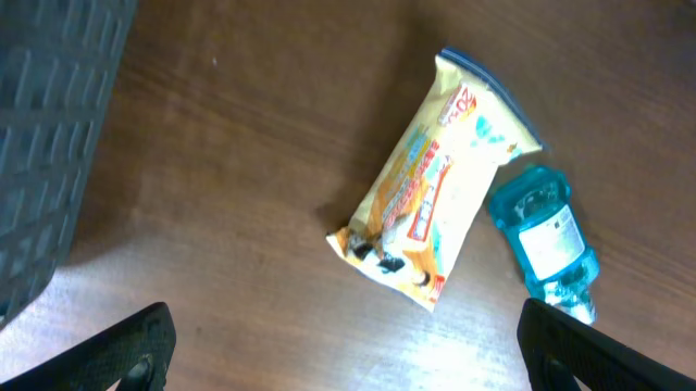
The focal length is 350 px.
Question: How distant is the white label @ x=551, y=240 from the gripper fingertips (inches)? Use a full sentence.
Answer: Measured from the fingertips, the white label @ x=551, y=240 is 12.4 inches away.

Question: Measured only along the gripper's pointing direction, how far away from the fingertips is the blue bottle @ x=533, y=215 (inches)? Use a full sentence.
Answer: In the pointing direction, the distance still to close between the jaws and the blue bottle @ x=533, y=215 is 8.8 inches.

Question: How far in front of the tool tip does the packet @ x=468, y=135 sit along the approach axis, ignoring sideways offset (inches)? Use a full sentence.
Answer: Only counting the approach direction, the packet @ x=468, y=135 is forward of the fingertip plane by 8.8 inches.

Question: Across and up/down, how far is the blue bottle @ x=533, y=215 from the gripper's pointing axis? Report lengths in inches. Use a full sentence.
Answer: To center the blue bottle @ x=533, y=215 on the tool axis, the gripper moves 6.9 inches to the right and 3.6 inches down.

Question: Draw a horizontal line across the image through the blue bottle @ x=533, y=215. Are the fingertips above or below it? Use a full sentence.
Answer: The fingertips appear below the blue bottle @ x=533, y=215 in the image.

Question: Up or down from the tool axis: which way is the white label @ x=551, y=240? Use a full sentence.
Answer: To aim directly at the white label @ x=551, y=240, the end effector must shift, in its own frame, down.

